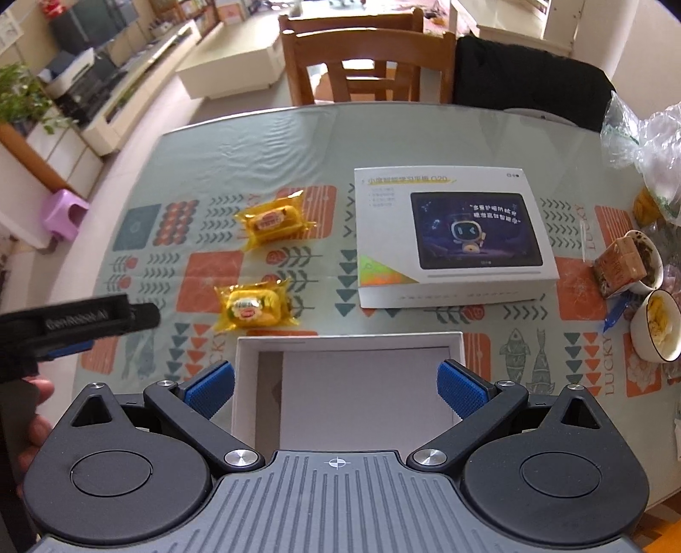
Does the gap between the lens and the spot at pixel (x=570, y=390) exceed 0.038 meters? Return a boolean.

true

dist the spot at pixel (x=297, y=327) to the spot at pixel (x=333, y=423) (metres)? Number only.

0.134

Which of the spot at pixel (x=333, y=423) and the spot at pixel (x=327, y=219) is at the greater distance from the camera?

spot at pixel (x=327, y=219)

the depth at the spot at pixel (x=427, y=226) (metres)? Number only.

0.369

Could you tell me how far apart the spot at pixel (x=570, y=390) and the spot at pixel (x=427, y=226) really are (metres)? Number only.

0.316

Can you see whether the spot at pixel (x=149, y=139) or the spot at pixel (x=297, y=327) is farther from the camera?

spot at pixel (x=149, y=139)

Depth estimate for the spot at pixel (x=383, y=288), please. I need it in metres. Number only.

0.352

